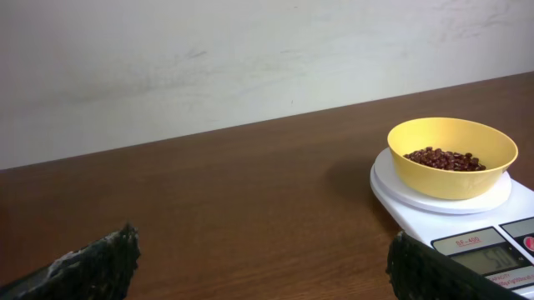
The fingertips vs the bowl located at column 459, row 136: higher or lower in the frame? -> In the frame, the fingertips appear lower than the bowl located at column 459, row 136.
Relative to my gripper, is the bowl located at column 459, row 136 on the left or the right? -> Right, I think.
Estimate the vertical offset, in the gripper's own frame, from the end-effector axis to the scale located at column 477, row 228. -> Move 114 mm down.
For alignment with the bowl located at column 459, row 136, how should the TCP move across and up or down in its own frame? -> Go 238 mm to the right and 58 mm down.
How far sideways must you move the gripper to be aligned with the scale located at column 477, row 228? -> Just about 209 mm to the right.
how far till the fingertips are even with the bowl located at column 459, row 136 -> 237 mm along the approach axis.
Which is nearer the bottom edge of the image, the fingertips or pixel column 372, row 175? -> The fingertips are nearer the bottom of the image than pixel column 372, row 175.
